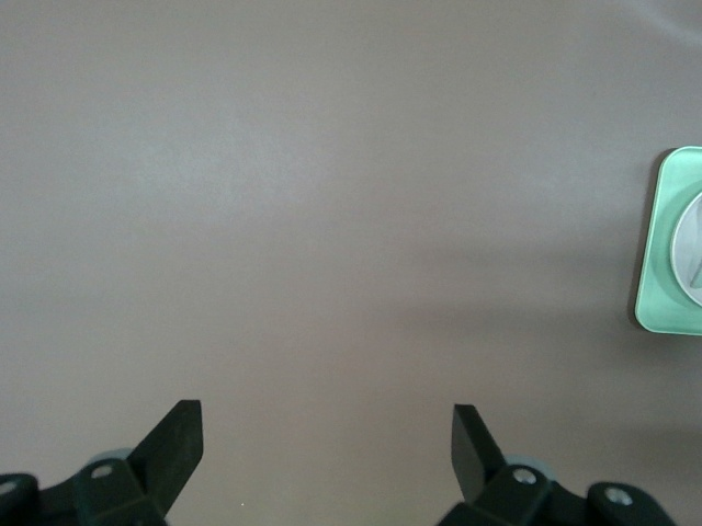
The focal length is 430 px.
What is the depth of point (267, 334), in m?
0.632
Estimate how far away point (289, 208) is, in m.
0.607
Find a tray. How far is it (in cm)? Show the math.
Pixel: (658, 285)
Endpoints: (667, 155), (667, 333)
Apparent span = 333 - 155 = 178 px
True span: about 25.7 cm
Distance from the camera = focal length * true span / apparent span = 430 * 25.7 / 178 = 62.1 cm
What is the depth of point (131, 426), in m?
0.655
